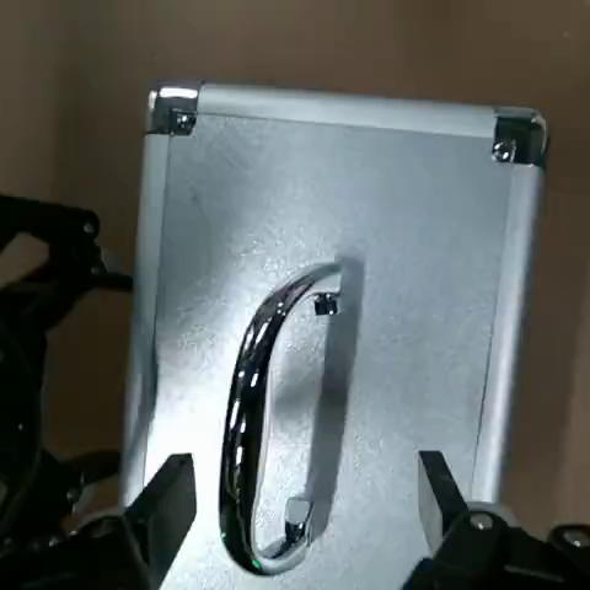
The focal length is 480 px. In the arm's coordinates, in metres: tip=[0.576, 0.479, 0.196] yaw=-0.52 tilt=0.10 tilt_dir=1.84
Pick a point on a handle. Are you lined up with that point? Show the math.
Handle: pixel (263, 406)
Spot straight below the gripper: (322, 425)
Error right in the picture: about -0.018 m
Error up in the picture: about 0.016 m
Picture right, in the arm's axes = (cos(yaw), sin(yaw)) = (cos(-0.52), sin(-0.52)) = (0.868, -0.497)
Picture up, in the arm's axes = (-sin(yaw), cos(yaw)) = (0.497, 0.868)
Move = error right * picture right + error up * picture up = -0.018 * (0.868, -0.497) + 0.016 * (0.497, 0.868) = (-0.008, 0.023) m
New position = tip + move = (0.576, 0.479) + (-0.008, 0.023) = (0.568, 0.502) m
Length of the move = sqrt((-0.008)^2 + 0.023^2) = 0.024 m
Lined up (within 0.02 m)? 0.024 >= 0.02, so no
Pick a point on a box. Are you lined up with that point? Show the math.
Box: pixel (334, 246)
Spot straight below the gripper: (322, 425)
Error right in the picture: about 0.006 m
Error up in the picture: about 0.072 m
Picture right, in the arm's axes = (cos(yaw), sin(yaw)) = (cos(-0.52), sin(-0.52)) = (0.868, -0.497)
Picture up, in the arm's axes = (-sin(yaw), cos(yaw)) = (0.497, 0.868)
Move = error right * picture right + error up * picture up = 0.006 * (0.868, -0.497) + 0.072 * (0.497, 0.868) = (0.041, 0.060) m
New position = tip + move = (0.576, 0.479) + (0.041, 0.060) = (0.617, 0.539) m
Length of the move = sqrt(0.041^2 + 0.060^2) = 0.073 m
Lined up (within 0.02 m)? 0.073 >= 0.02, so no
